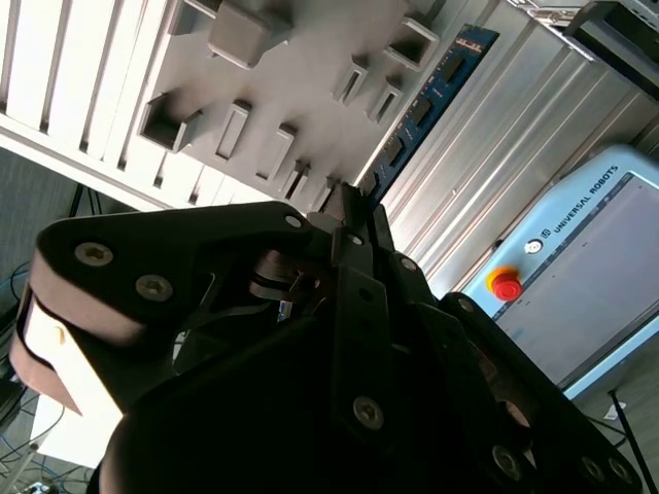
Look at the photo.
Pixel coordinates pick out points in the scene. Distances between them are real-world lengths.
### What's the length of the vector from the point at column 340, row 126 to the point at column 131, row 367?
Straight line: 13.7 inches.

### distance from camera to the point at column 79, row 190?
It's roughly 43.9 inches from the lens.

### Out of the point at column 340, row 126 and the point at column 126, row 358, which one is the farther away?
Probably the point at column 340, row 126.

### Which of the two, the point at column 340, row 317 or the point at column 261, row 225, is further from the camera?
It's the point at column 261, row 225.

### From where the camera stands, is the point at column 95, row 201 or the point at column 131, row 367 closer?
The closer one is the point at column 131, row 367.

